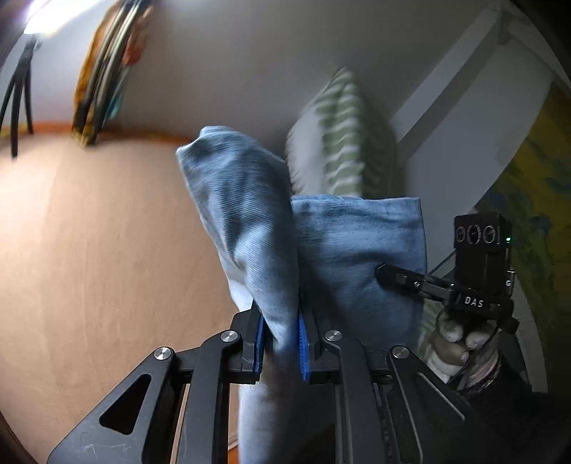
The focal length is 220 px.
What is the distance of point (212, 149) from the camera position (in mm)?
93

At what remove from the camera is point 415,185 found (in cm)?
117.3

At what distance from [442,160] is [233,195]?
1.43 m

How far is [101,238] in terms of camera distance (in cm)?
20.5

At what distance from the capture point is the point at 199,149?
92 millimetres

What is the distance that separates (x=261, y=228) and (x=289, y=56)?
21.57 inches

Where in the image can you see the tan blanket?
(89, 250)

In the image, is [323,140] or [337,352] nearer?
[337,352]

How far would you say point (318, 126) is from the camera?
0.52 m

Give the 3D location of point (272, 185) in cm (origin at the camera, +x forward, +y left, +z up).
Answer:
(9.8, 0.4, 2.4)

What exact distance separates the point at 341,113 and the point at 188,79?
40.1cm

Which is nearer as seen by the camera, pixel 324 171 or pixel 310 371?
pixel 310 371

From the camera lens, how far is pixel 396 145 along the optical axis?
90.4cm

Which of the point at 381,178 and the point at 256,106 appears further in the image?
the point at 381,178

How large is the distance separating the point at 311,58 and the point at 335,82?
0.10 meters

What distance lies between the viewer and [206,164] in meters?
0.09

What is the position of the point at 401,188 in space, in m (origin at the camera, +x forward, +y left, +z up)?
(1.236, -0.773, 0.316)

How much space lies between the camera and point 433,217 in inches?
44.87
